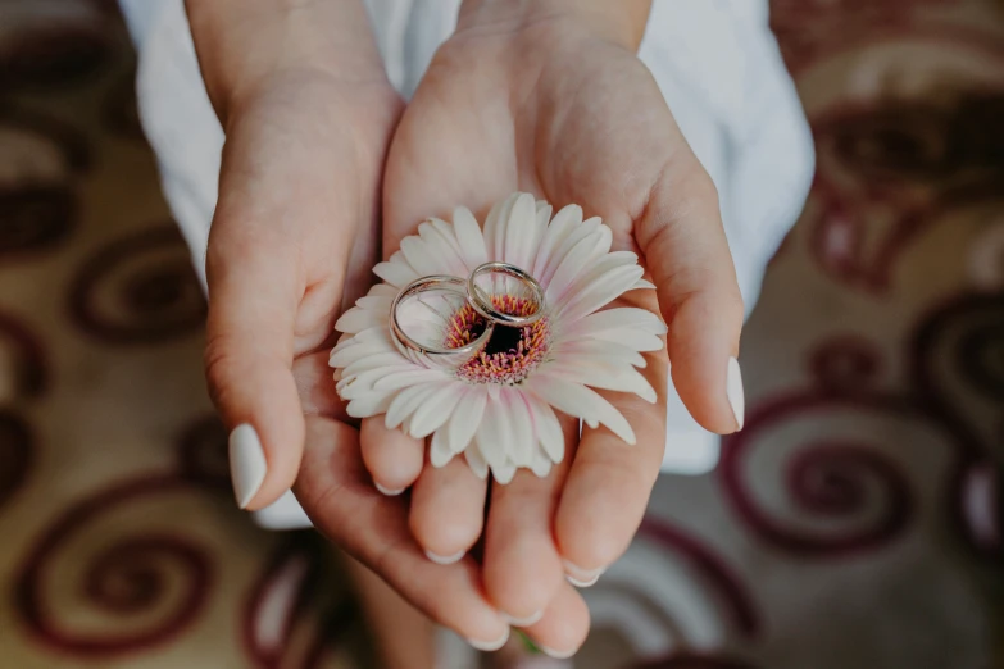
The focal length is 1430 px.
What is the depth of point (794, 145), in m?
0.39
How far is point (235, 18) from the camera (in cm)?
38.2
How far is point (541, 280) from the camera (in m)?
0.33
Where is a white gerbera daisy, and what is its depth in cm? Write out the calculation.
Location: (509, 358)
Endpoints: (343, 399), (653, 286)
Apparent span = sqrt((653 - 343)^2 + (399 - 286)^2) = 330 px
Actual span ≈ 7.0 cm
Distance from the camera = focal length * actual span / apparent span = 1430 * 7.0 / 330 = 30.3 cm
